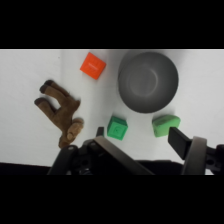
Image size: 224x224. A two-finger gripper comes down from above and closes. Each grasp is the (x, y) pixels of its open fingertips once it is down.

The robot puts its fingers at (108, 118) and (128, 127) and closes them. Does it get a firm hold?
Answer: Yes

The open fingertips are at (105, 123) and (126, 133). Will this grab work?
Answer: Yes

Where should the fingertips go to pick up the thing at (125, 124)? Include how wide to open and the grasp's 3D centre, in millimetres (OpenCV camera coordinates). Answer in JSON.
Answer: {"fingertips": [[104, 124], [128, 130]], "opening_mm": 90, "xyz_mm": [16, 52, 437]}

